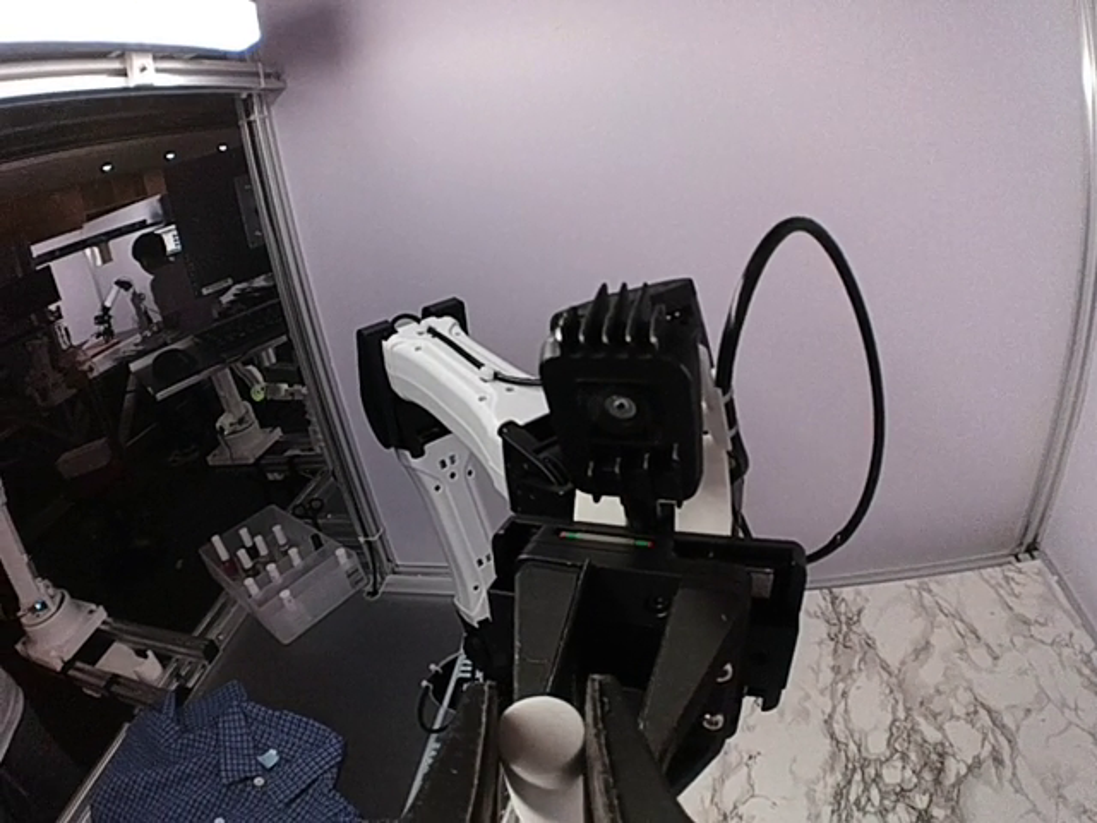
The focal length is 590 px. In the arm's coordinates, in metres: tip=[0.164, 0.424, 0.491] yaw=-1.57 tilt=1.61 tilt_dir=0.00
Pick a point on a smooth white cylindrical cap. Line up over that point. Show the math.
Smooth white cylindrical cap: pixel (539, 727)
Where the gripper would land: (540, 708)
Gap right in the image ≈ -0.001 m
Gap up in the image ≈ -0.004 m
Image right, in the arm's axes = (cos(yaw), sin(yaw)) = (cos(-1.57), sin(-1.57)) = (0.001, -1.000)
Image up, in the arm's axes = (-sin(yaw), cos(yaw)) = (1.000, 0.001)
Move = gap right × image right + gap up × image up = -0.001 × (0.001, -1.000) + (-0.004) × (1.000, 0.001) = (-0.004, 0.001) m
New position = tip + move = (0.164, 0.424) + (-0.004, 0.001) = (0.160, 0.425) m
Distance to move = √((-0.004)² + 0.001²) = 0.004 m
Lined up before the move (within 0.02 m)? 0.004 < 0.02, so yes
